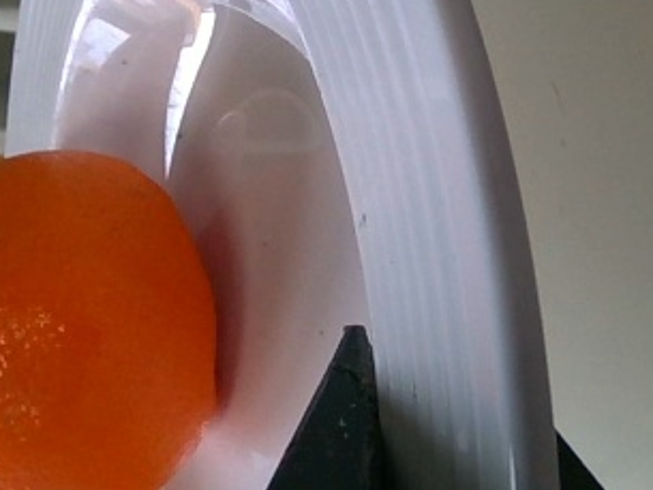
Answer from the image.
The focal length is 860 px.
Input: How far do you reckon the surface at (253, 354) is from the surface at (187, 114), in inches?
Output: roughly 2.0 in
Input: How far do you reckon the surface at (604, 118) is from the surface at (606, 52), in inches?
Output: roughly 0.6 in
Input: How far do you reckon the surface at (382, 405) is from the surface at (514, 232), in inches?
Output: roughly 1.1 in
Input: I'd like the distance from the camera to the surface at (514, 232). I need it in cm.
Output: Roughly 6.1 cm.
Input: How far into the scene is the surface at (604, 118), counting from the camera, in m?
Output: It's 0.190 m away.
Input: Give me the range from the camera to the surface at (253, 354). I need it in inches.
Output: Its depth is about 6.4 in.
